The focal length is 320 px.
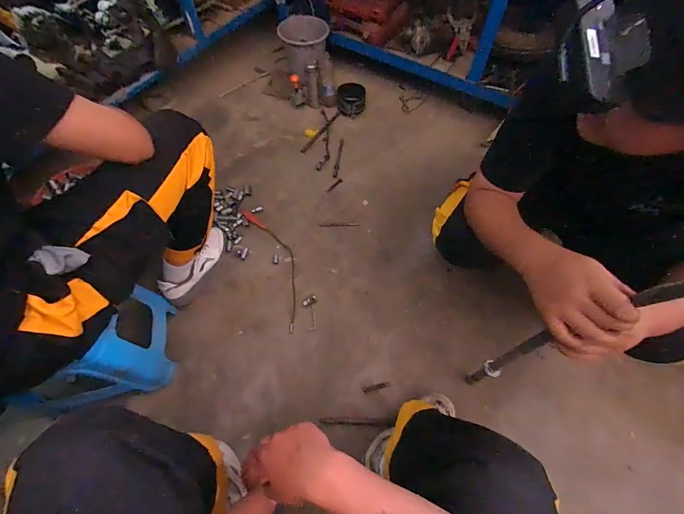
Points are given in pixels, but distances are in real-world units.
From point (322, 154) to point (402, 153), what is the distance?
34.1 cm

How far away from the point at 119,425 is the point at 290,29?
1627 millimetres

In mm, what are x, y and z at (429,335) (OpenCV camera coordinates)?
(273, 246, 997)

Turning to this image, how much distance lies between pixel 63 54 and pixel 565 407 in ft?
7.67

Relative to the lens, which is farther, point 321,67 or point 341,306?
point 321,67

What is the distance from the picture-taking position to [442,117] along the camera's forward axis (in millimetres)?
1431

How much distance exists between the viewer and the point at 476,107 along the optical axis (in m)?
1.35

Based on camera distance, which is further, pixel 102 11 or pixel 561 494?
pixel 102 11

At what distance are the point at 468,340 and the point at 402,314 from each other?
21.2cm

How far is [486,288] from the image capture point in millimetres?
931

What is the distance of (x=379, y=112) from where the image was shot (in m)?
1.43

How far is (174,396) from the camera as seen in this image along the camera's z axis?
90.5 centimetres

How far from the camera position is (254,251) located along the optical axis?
112.4 cm

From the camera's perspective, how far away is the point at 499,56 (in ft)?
4.00

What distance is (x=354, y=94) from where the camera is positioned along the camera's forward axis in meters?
1.45

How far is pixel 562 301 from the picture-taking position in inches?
15.56

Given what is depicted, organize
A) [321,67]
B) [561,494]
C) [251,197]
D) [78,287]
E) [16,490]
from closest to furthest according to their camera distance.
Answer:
[16,490] < [78,287] < [561,494] < [251,197] < [321,67]

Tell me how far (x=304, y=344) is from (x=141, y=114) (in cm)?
128.4

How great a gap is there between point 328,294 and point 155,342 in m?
0.51

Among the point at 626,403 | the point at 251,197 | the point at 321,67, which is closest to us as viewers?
the point at 626,403

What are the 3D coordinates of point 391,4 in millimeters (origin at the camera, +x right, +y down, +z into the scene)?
(203, -1044, 1317)

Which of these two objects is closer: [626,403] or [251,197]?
[626,403]

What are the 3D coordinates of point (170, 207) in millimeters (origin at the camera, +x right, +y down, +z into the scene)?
(-375, -107, 696)
